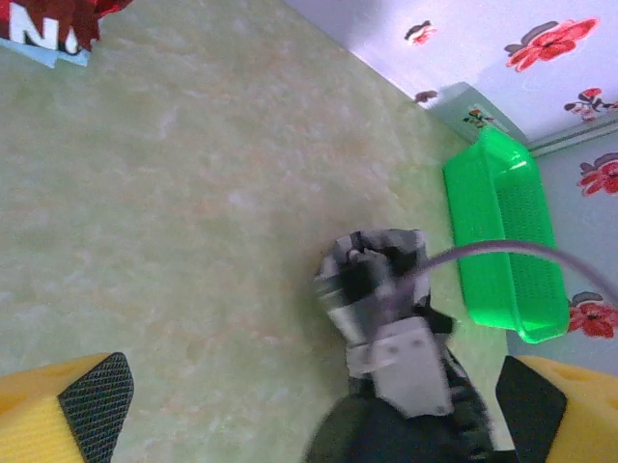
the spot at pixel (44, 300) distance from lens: 26.9 cm
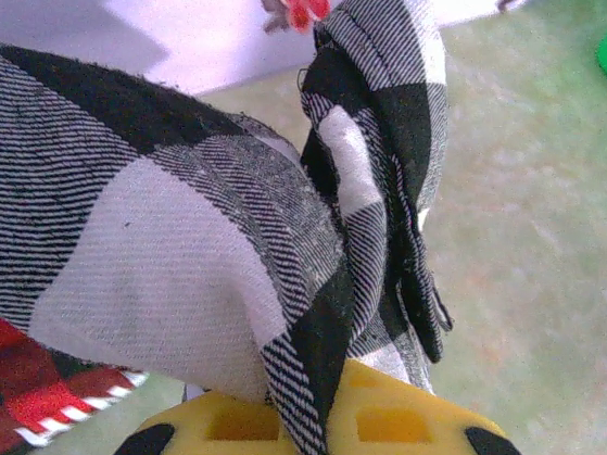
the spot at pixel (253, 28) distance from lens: 39.9 cm
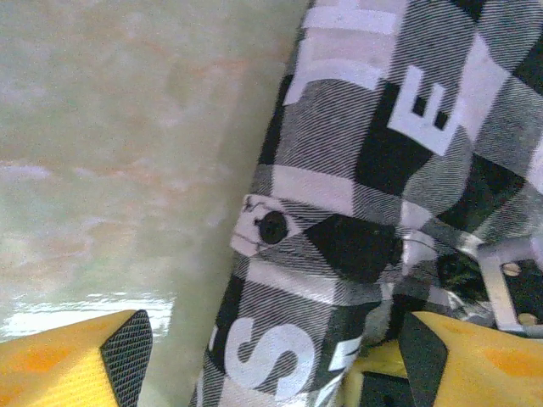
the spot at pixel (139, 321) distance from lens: 9.3 cm
